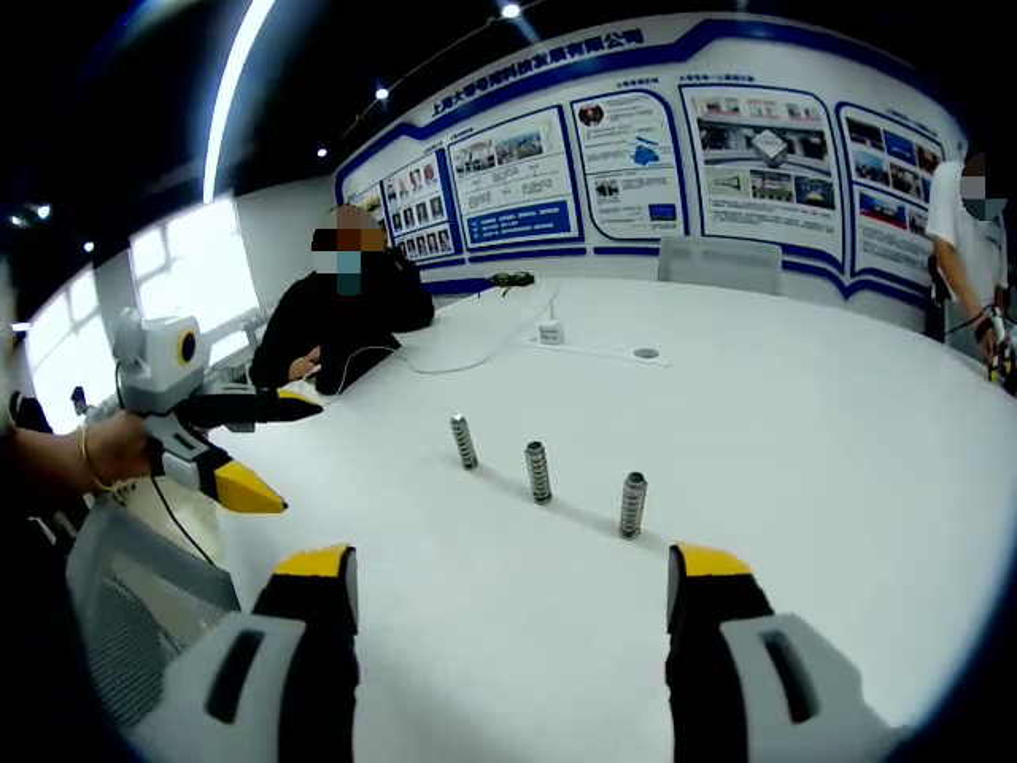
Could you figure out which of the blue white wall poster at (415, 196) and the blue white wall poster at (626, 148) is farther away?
blue white wall poster at (415, 196)
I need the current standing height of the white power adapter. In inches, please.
1.6
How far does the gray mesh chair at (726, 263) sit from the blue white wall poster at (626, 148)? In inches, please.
55.7
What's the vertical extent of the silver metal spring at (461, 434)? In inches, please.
2.1
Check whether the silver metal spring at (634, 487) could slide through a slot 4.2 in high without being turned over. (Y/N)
Y
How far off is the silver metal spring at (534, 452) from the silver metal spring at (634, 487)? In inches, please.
3.1
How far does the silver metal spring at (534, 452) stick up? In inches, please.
2.2
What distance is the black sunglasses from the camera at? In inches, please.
44.0
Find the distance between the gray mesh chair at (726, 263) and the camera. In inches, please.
32.9
